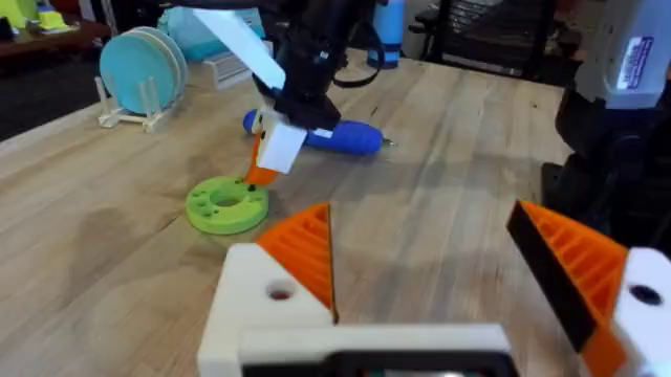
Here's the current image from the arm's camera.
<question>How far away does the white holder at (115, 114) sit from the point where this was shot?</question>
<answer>~59 cm</answer>
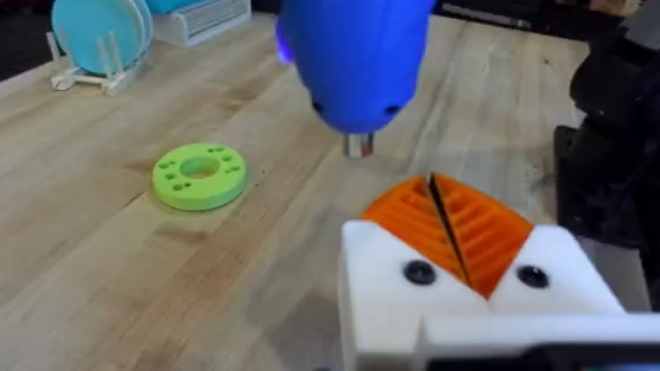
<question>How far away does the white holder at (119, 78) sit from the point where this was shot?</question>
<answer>~57 cm</answer>
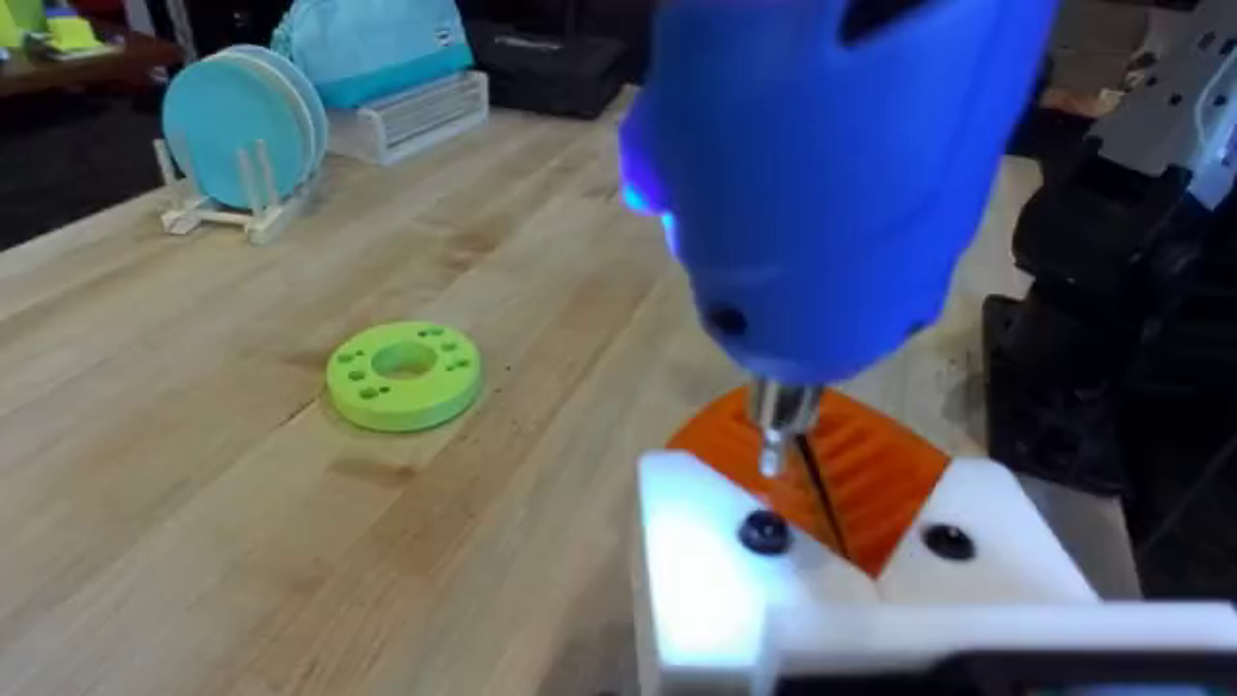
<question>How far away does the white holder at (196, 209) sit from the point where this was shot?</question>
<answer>~58 cm</answer>
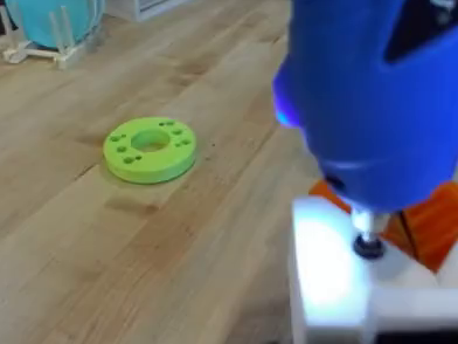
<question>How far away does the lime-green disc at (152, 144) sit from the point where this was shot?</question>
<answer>~44 cm</answer>
